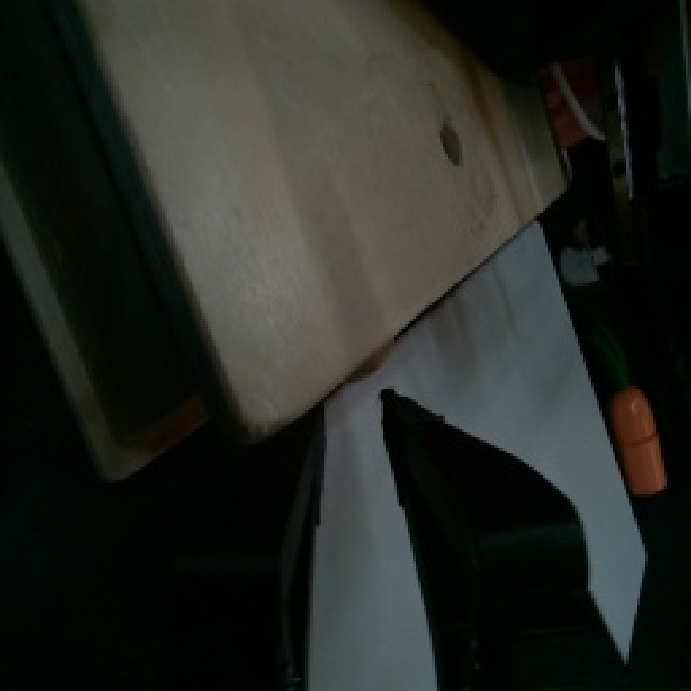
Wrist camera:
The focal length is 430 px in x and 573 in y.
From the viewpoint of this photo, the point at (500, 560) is 71 millimetres away.
